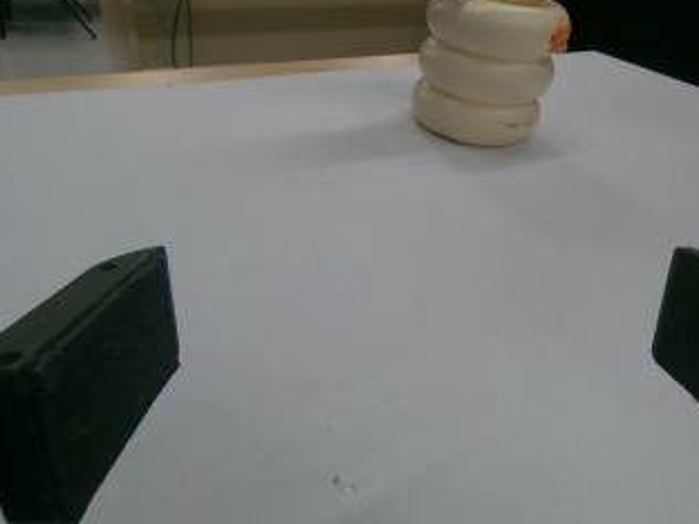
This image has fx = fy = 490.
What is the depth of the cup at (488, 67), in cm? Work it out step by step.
Real span ≈ 9.8 cm
Endpoints: (419, 55), (551, 78)
Span in the image = √((551 − 419)² + (78 − 55)²) = 134 px
Depth = focal length × real span / span in the image = 490 × 9.8 / 134 = 35.8 cm
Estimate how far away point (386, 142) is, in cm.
36.7
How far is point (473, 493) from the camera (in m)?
0.16
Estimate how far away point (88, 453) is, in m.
0.07
